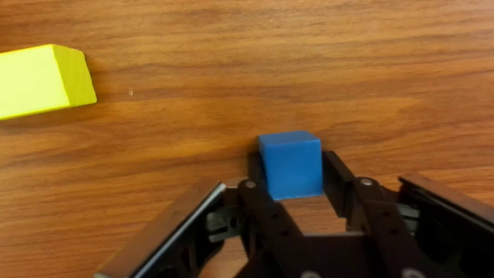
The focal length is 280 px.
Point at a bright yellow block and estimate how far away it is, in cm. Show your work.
Location: (34, 83)
Endpoints: (37, 46), (48, 110)
Span in the image = sqrt((48 - 37)^2 + (110 - 46)^2) = 65 px
True span ≈ 2.9 cm
Distance from the camera = focal length * true span / span in the image = 280 * 2.9 / 65 = 12.5 cm
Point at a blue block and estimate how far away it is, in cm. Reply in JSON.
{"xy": [294, 169], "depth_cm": 14.5}
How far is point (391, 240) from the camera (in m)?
0.080
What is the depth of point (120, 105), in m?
0.161
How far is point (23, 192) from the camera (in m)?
0.170
